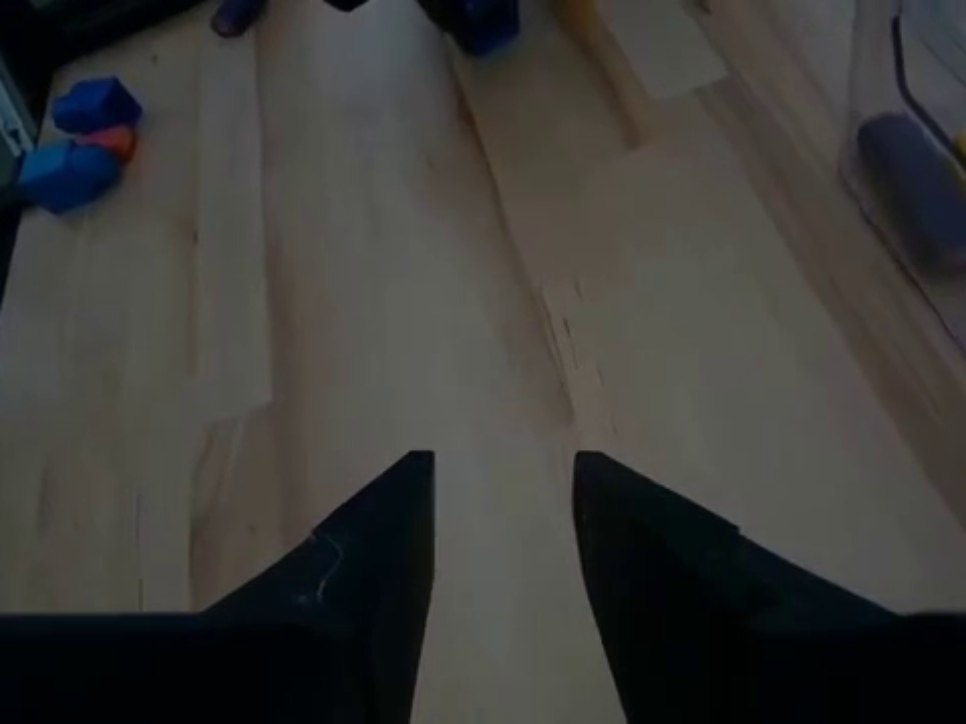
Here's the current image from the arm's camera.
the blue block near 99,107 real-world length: 57 millimetres
